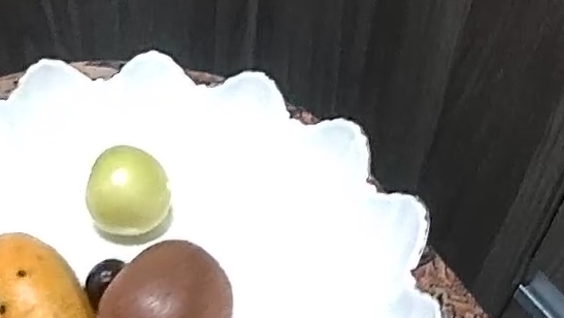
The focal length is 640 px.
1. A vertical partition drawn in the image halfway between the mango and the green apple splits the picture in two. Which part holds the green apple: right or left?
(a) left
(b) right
b
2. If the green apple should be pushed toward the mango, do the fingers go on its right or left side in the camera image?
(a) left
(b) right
b
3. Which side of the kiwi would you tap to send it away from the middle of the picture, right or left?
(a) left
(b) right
b
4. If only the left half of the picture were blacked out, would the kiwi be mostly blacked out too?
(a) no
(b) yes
b
